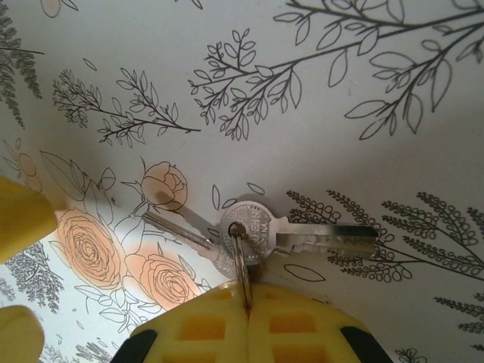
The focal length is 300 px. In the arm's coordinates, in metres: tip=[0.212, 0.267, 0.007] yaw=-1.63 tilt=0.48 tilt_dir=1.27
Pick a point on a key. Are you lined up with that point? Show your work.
Key: at (271, 234)
Where the gripper would land: (247, 293)
Offset right in the picture ≈ 0.008 m
Offset up in the picture ≈ 0.023 m
Picture right, in the arm's axes = (cos(yaw), sin(yaw)) = (cos(-1.63), sin(-1.63)) = (-0.059, -0.998)
Picture up, in the arm's axes = (-sin(yaw), cos(yaw)) = (0.998, -0.059)
Move = offset right × picture right + offset up × picture up = 0.008 × (-0.059, -0.998) + 0.023 × (0.998, -0.059) = (0.022, -0.009) m
Goal = tip + move = (0.212, 0.267) + (0.022, -0.009) = (0.234, 0.258) m
Distance to move = √(0.022² + (-0.009)²) = 0.024 m
Lined up (within 0.02 m)? 0.024 ≥ 0.02, so no
